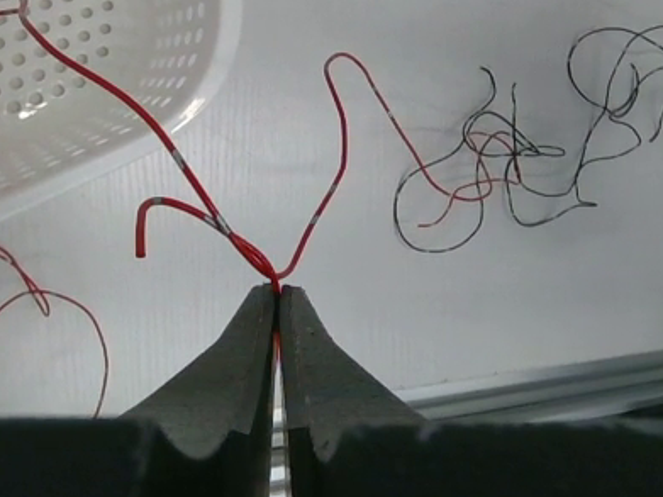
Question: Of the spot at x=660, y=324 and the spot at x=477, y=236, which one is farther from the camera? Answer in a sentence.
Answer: Comparing the spot at x=660, y=324 and the spot at x=477, y=236, the more distant object is the spot at x=660, y=324.

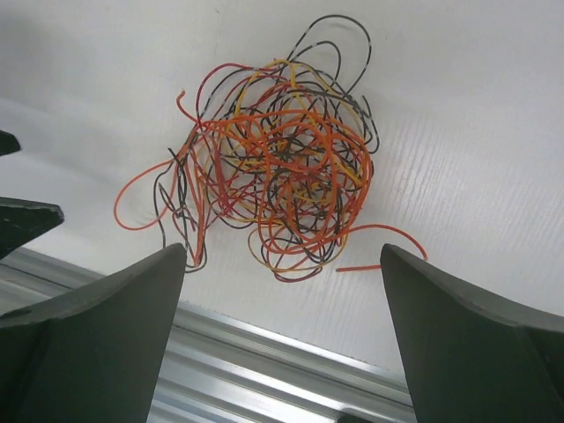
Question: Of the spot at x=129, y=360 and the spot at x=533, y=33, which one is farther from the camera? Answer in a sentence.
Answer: Comparing the spot at x=129, y=360 and the spot at x=533, y=33, the more distant object is the spot at x=533, y=33.

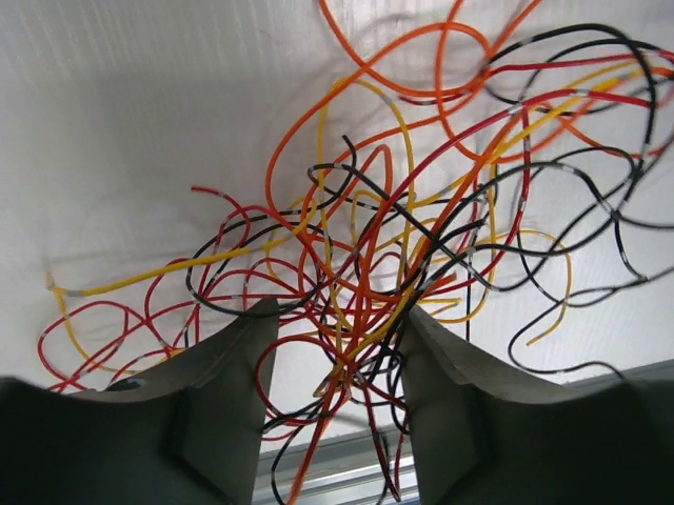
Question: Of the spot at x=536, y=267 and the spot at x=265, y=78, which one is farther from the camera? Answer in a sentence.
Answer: Comparing the spot at x=536, y=267 and the spot at x=265, y=78, the more distant object is the spot at x=536, y=267.

